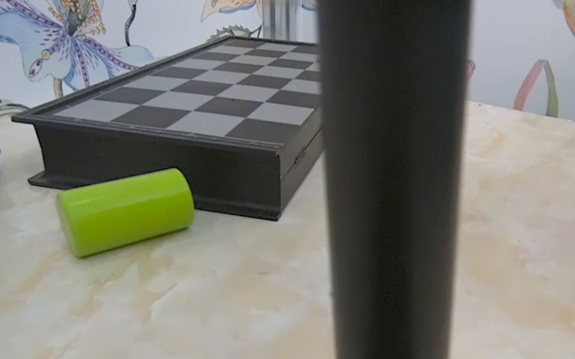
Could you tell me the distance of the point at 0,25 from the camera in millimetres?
481

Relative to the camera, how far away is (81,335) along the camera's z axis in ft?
0.668

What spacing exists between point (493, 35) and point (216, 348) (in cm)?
51.2

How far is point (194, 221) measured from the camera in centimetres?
28.7

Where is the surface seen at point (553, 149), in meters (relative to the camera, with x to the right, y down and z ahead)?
(0.220, -0.022, 0.399)

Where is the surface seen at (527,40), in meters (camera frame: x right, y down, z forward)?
(0.268, -0.141, 0.556)

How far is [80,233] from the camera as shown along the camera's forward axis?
0.241 metres

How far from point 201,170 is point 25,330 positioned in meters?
0.117

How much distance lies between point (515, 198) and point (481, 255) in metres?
0.080

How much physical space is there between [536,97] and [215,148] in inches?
16.96

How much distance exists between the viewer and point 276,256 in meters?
0.255

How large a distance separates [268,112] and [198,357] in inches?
7.18

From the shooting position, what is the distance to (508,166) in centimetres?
36.4

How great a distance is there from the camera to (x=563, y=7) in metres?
0.526

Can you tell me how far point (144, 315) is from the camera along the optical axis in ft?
0.700

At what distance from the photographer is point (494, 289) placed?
0.226 metres

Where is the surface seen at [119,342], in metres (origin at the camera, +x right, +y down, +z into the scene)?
(-0.064, 0.060, 0.198)
